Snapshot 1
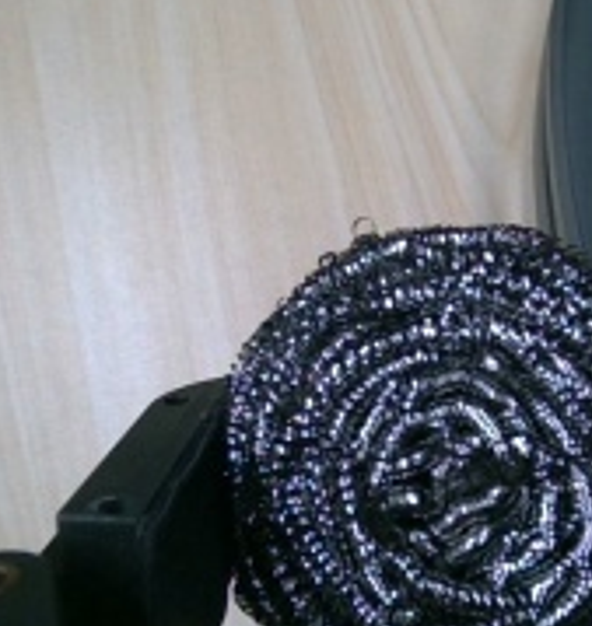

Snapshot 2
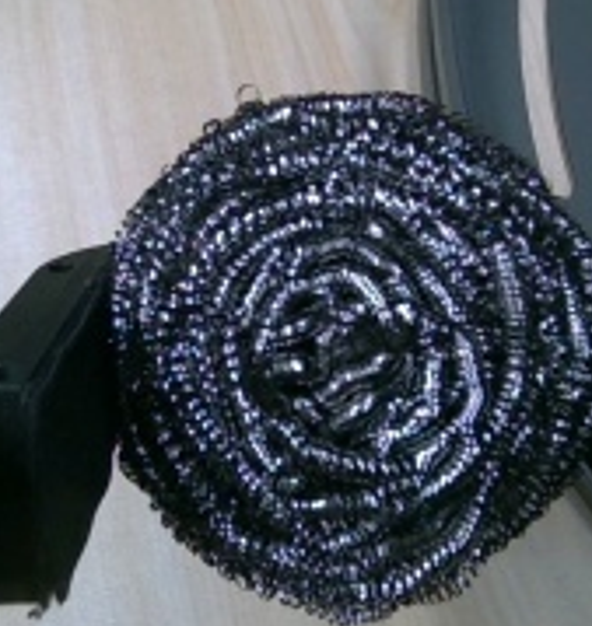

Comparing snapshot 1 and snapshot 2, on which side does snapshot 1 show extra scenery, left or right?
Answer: left
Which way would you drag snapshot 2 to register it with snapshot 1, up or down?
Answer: down
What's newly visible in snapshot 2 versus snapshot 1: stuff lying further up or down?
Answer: down
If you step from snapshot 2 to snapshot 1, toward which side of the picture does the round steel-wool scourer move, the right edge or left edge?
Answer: right edge
